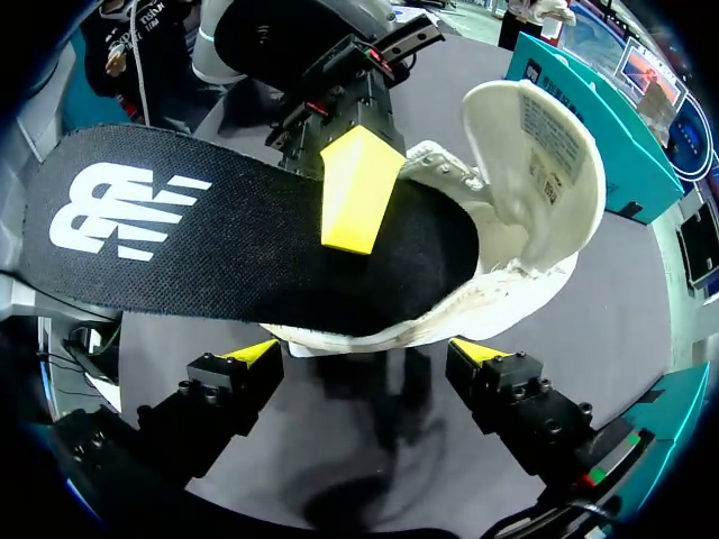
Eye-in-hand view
The distance from the camera to point x=380, y=195 is 8.0 centimetres.
Of the pair point x=347, y=448 and the insole at x=226, y=236, the one farther out is point x=347, y=448.
The distance from the camera to point x=365, y=166 is 7.3 centimetres.
The depth of point x=289, y=334 minus the depth of point x=307, y=289 comes out to 3.1 centimetres.
